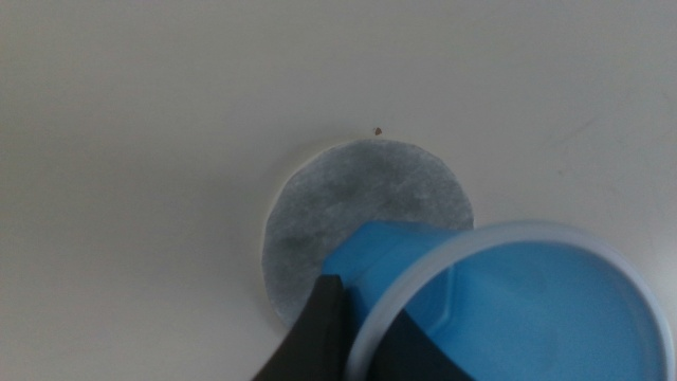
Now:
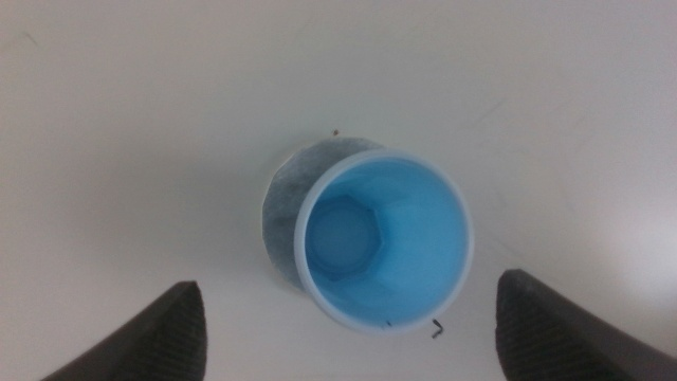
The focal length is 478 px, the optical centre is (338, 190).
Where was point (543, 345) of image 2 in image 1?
on the gripper
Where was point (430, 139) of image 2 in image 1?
[502, 154]
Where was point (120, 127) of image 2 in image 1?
[98, 77]
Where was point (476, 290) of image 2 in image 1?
hidden
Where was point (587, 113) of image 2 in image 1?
out of view
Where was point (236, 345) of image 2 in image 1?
out of view
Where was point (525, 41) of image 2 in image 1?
[636, 48]
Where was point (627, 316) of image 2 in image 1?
out of view
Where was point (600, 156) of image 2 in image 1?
out of view
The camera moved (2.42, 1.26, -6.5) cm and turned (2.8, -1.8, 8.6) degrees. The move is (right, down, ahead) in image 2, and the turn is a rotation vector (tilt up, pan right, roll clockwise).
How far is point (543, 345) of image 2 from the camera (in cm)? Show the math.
Match in image 1: it moves with the camera, so can't triangulate
Depth ≈ 9.6 cm
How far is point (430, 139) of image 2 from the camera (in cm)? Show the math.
Match in image 1: (502, 154)
Lens distortion: small
Corrected for the turn = (502, 154) rotated by (-2.8, 1.8, -8.6) degrees = (513, 152)
Disparity in x = 513 - 430 = 83 px
Pixels from centre = 513 - 338 = 175 px
Depth = (focal length × move right - pixels from centre × move ahead) / disparity = (478 × 2.42 - 175 × (-6.5)) / 83 = (1156.76 - (-1137.5)) / 83 = 2294.26 / 83 = 27.6 cm
